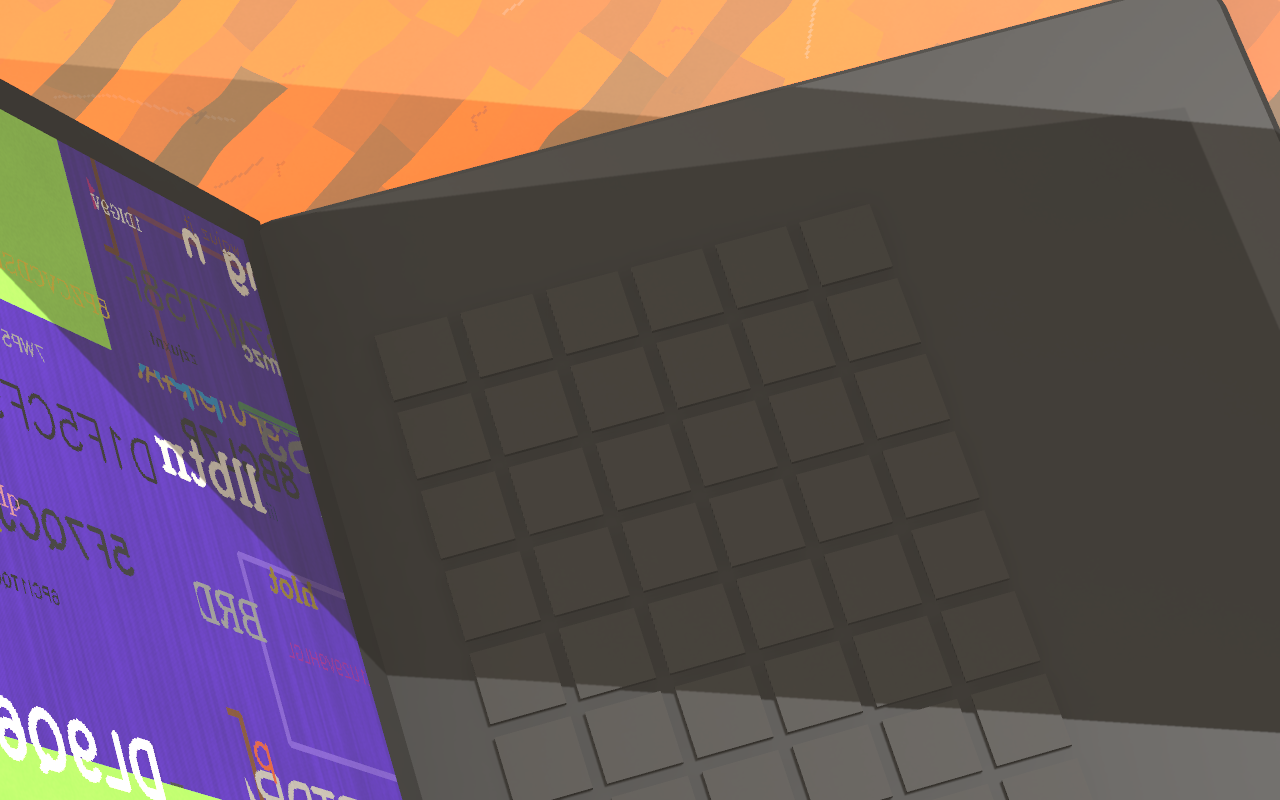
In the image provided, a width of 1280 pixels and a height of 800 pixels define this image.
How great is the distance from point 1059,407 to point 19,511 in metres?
0.235

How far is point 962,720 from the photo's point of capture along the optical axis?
711mm

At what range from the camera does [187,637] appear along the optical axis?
0.649 m

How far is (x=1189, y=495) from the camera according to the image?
2.406 feet

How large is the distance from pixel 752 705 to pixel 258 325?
13.1cm

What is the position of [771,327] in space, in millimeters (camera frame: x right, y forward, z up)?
(28, 750, 15)

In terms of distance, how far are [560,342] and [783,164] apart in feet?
0.213

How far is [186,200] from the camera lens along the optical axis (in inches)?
29.00

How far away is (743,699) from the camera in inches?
28.07

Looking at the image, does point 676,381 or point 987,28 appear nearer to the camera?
point 676,381

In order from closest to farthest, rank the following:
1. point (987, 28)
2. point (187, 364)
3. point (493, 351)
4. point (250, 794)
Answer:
1. point (250, 794)
2. point (187, 364)
3. point (493, 351)
4. point (987, 28)

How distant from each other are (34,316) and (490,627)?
0.402 ft

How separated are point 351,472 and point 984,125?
0.160 metres

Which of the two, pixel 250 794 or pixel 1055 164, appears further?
pixel 1055 164

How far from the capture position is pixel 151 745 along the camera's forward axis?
2.032 feet

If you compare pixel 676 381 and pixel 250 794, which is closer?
pixel 250 794

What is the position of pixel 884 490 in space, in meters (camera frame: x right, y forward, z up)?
(0.051, 0.734, -0.019)

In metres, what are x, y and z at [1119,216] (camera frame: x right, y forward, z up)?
(0.104, 0.762, 0.040)

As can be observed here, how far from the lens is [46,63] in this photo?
31.30 inches

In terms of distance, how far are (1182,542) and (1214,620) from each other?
0.060 ft

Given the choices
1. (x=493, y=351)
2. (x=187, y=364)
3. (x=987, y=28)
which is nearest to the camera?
(x=187, y=364)

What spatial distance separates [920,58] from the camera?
780mm

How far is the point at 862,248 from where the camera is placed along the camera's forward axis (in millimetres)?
758
